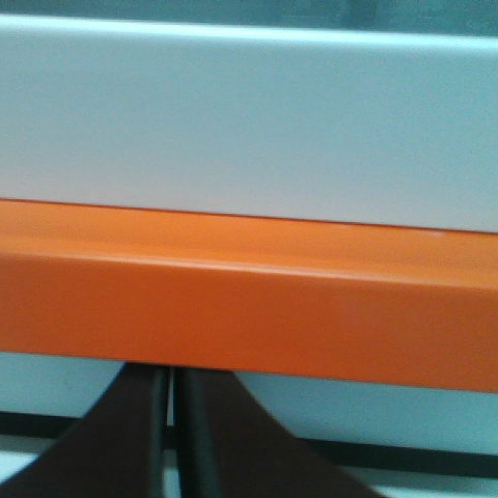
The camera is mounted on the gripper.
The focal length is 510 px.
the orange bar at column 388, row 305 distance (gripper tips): 5 cm.
